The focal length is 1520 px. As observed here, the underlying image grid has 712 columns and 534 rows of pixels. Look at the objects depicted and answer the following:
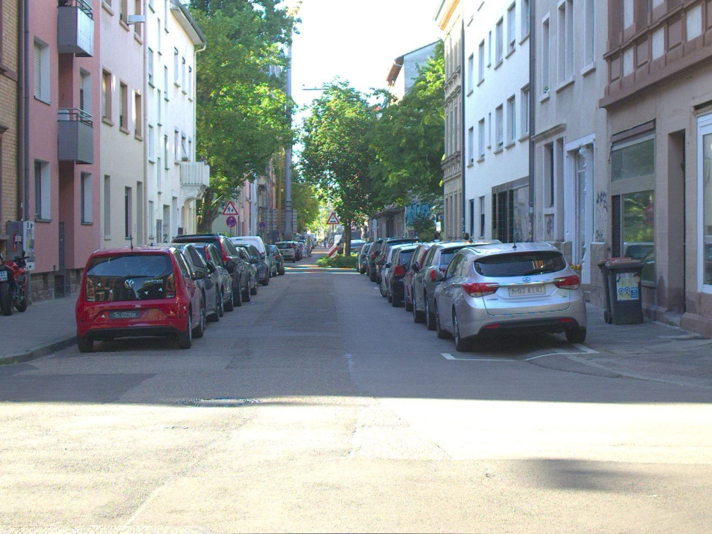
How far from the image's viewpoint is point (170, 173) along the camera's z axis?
57.4 m

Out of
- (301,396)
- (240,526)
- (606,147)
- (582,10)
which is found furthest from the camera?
(582,10)

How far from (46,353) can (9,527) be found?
12671 millimetres

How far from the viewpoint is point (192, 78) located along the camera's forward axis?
66.5 meters

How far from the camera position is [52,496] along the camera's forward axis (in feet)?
29.3

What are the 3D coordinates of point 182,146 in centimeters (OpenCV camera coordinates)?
(-710, -492, 6237)

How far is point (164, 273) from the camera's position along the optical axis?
21.6 metres

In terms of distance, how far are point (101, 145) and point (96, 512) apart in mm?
30459

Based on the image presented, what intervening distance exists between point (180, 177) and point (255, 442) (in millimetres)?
50603

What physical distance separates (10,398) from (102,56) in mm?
25263

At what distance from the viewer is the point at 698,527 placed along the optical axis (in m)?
8.18

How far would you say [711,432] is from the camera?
12.1m

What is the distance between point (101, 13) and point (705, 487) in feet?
113

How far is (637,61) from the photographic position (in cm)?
2804

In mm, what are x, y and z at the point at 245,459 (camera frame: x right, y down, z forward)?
(-756, 1307, 10451)

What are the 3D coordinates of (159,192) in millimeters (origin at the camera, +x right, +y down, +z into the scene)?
(-6901, -2591, 53392)

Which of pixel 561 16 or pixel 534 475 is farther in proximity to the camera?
pixel 561 16

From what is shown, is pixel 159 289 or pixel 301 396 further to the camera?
pixel 159 289

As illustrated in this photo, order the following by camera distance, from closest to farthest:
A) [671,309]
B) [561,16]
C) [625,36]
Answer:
1. [671,309]
2. [625,36]
3. [561,16]

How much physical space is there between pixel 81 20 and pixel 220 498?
1148 inches

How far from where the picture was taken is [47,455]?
35.3 feet

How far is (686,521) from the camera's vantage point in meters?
8.23

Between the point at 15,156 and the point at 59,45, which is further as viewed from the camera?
the point at 59,45
